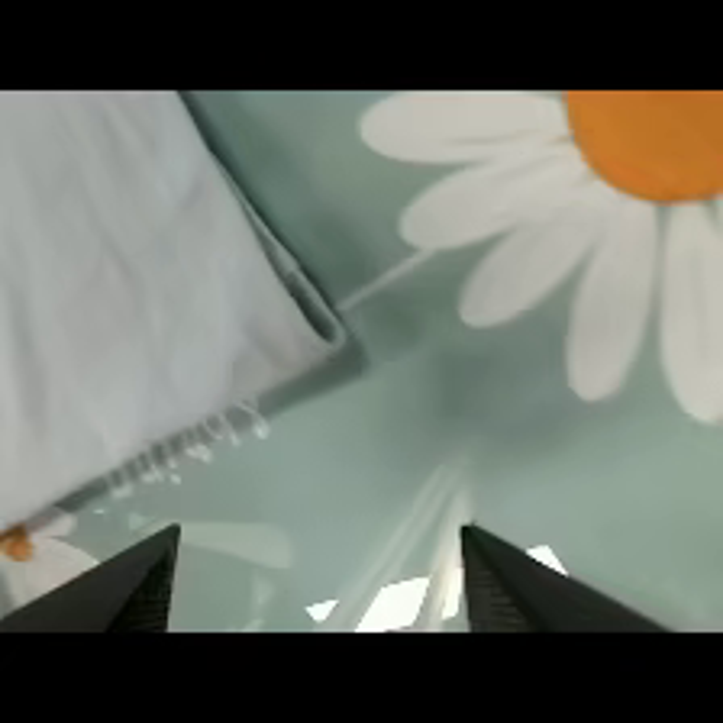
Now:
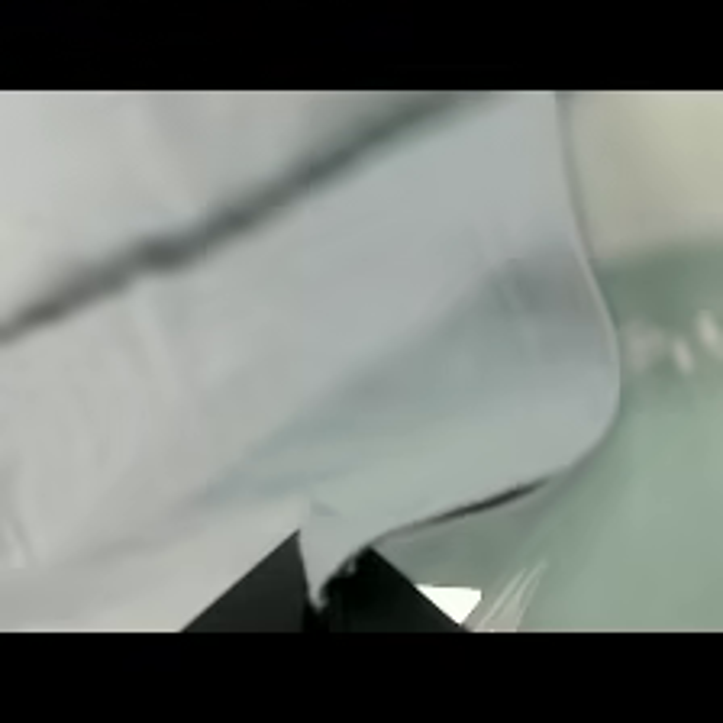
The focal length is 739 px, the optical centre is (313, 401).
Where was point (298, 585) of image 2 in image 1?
on the gripper
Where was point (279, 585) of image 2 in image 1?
on the gripper
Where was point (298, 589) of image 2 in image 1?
on the gripper
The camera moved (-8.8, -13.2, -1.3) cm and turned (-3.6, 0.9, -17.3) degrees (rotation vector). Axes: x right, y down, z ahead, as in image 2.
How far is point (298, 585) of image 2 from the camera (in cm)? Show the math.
In image 1: it moves with the camera, so can't triangulate
Depth by eye ≈ 15.3 cm
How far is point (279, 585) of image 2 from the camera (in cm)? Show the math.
In image 1: it moves with the camera, so can't triangulate
Depth by eye ≈ 15.2 cm
